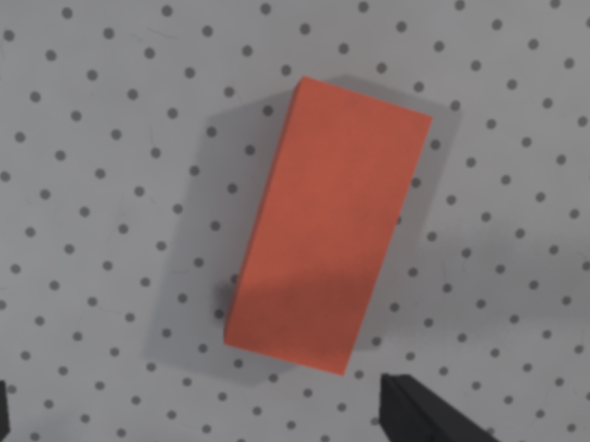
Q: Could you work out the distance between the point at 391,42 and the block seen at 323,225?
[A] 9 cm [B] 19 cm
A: A
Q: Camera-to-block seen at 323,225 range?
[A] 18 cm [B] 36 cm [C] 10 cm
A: A
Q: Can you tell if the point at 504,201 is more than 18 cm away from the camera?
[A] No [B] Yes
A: B
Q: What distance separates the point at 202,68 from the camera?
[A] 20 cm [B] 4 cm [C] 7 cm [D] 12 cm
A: A
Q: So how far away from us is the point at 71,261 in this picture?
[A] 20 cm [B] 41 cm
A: A
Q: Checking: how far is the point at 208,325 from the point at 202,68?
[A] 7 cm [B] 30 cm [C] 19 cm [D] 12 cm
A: D
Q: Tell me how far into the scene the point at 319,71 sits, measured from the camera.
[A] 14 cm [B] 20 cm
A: B
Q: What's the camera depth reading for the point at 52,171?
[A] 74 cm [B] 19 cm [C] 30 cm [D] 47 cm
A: B
